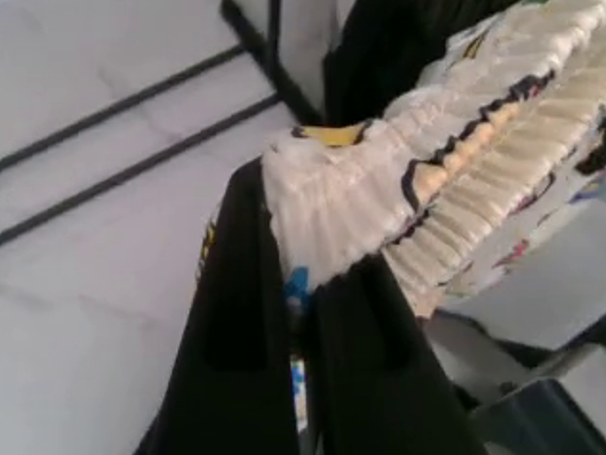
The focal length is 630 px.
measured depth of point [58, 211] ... 43 in
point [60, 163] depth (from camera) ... 45 in
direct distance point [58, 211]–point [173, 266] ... 9 in
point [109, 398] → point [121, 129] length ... 20 in
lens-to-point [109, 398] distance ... 39 in
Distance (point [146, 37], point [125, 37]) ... 2 in
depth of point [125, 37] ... 50 in
